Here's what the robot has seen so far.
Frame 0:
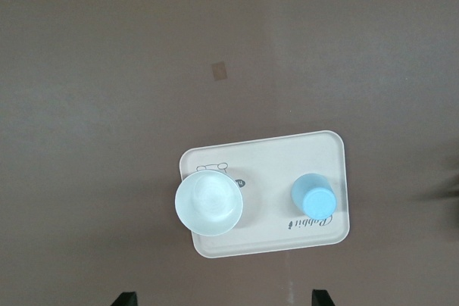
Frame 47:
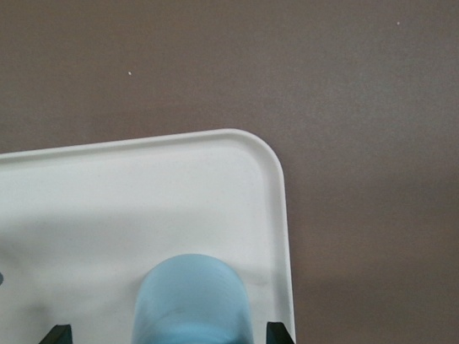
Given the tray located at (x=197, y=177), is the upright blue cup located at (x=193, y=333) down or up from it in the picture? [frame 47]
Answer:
Down.
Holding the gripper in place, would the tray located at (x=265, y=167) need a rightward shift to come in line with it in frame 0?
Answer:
No.
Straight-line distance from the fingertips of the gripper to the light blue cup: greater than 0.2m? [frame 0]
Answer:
Yes.
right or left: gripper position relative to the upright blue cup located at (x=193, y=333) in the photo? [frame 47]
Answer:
Left.
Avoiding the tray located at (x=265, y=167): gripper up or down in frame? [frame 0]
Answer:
Down.
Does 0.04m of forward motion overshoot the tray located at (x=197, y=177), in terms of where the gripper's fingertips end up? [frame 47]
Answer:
No.
